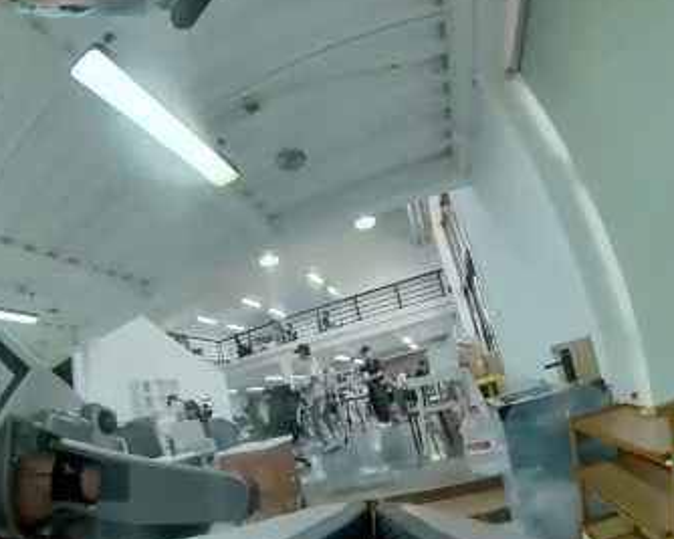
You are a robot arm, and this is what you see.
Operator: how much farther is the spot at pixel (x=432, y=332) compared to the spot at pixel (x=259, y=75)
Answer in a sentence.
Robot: The range offset of the spot at pixel (x=432, y=332) beyond the spot at pixel (x=259, y=75) is 3.29 metres.
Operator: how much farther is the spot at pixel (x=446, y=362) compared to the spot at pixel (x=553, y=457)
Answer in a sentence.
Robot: The range offset of the spot at pixel (x=446, y=362) beyond the spot at pixel (x=553, y=457) is 1.83 metres.
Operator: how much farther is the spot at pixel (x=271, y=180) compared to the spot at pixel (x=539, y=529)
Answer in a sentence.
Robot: The range offset of the spot at pixel (x=271, y=180) beyond the spot at pixel (x=539, y=529) is 1.87 metres.
